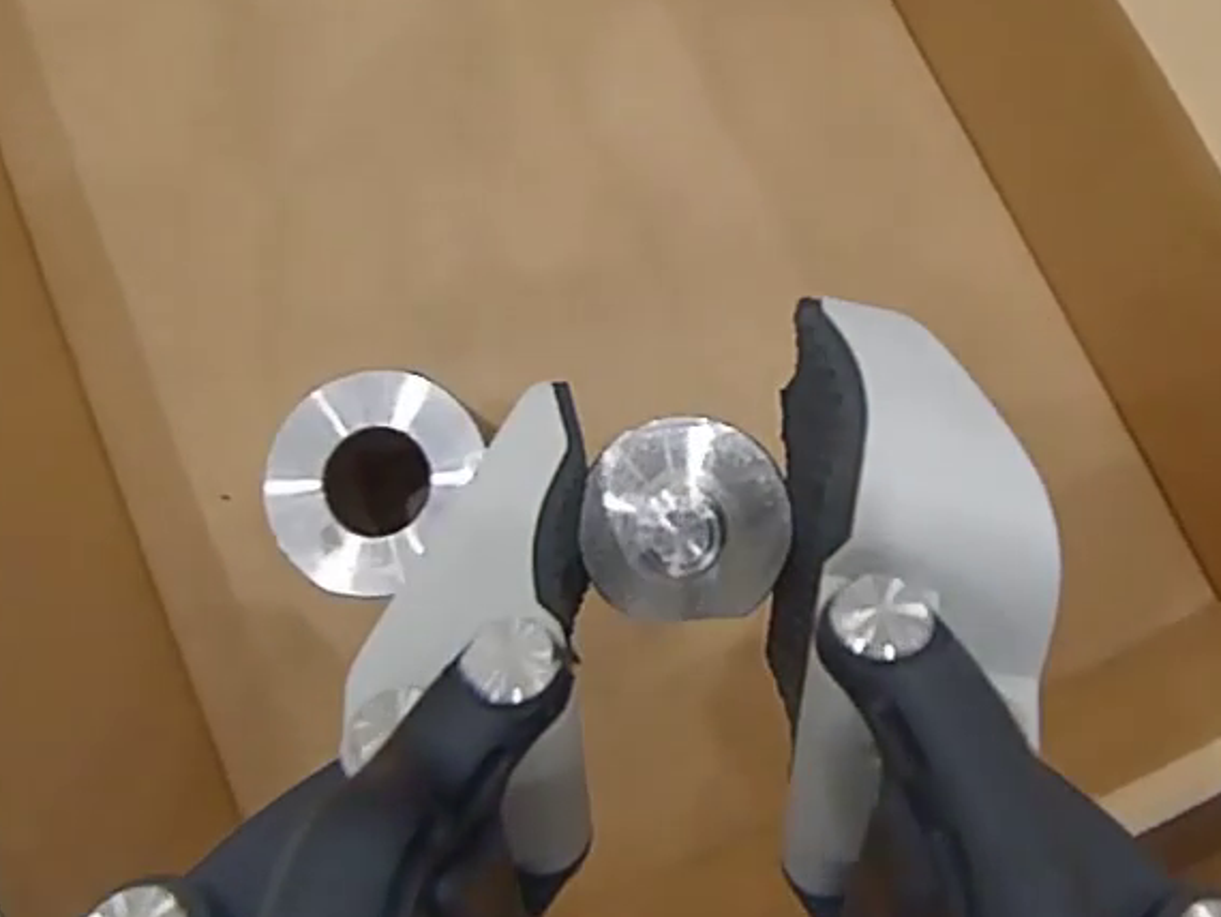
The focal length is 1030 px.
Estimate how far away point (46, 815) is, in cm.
16.2
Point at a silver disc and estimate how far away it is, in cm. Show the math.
Pixel: (371, 459)
Edge pixels: (300, 569), (425, 377)
Size in the image = √((425 − 300)² + (569 − 377)²) = 229 px
Physical size ≈ 3.7 cm
Depth = focal length × physical size ÷ size in the image = 1030 × 3.7 ÷ 229 = 16.6 cm
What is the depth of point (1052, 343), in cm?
22.0
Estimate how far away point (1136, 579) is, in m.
0.211
